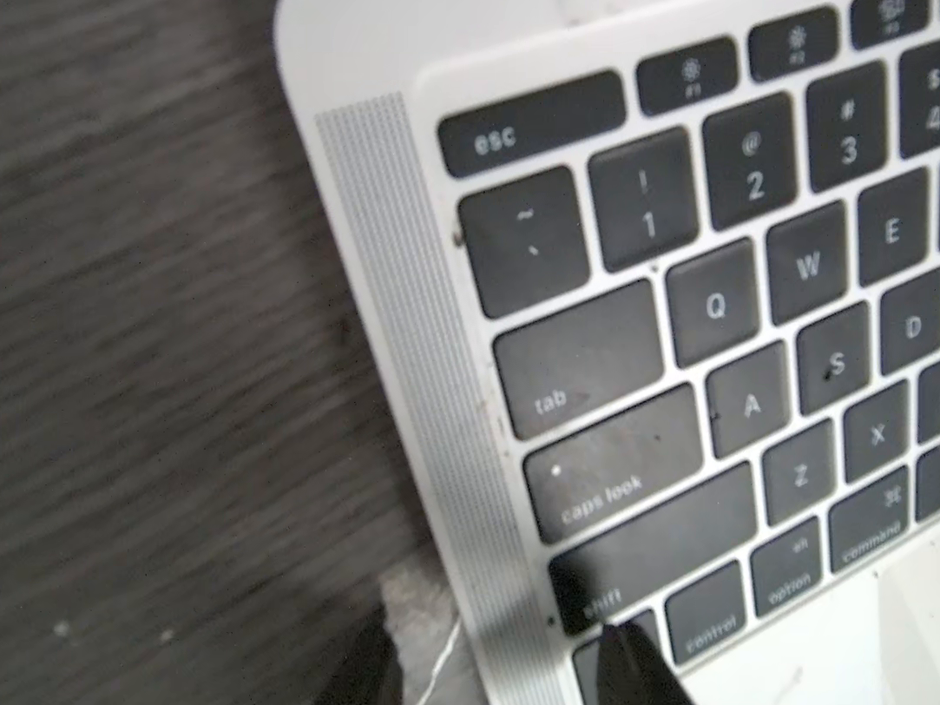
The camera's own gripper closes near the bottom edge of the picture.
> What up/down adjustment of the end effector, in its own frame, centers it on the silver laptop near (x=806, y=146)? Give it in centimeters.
Up by 7.1 cm.
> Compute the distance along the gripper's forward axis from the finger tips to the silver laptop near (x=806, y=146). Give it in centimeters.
~3.1 cm.
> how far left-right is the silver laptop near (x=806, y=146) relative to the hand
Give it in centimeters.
Right by 4.9 cm.
